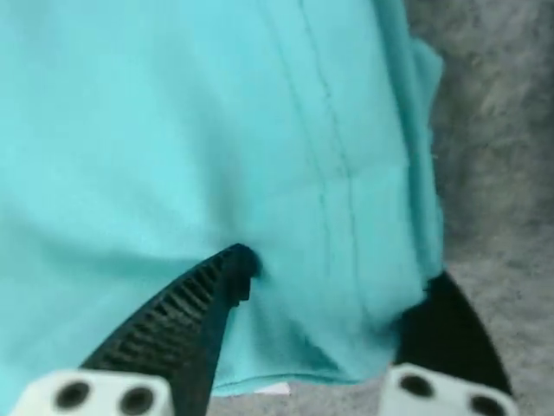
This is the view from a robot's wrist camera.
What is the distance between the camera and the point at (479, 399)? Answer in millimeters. approximately 73 mm
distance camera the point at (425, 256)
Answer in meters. approximately 0.104 m
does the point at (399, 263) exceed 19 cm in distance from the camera no
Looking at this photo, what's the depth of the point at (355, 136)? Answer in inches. approximately 3.8 in
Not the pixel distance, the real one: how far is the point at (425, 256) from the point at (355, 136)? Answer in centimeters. approximately 3.7 cm
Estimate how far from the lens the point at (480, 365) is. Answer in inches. approximately 3.1 in
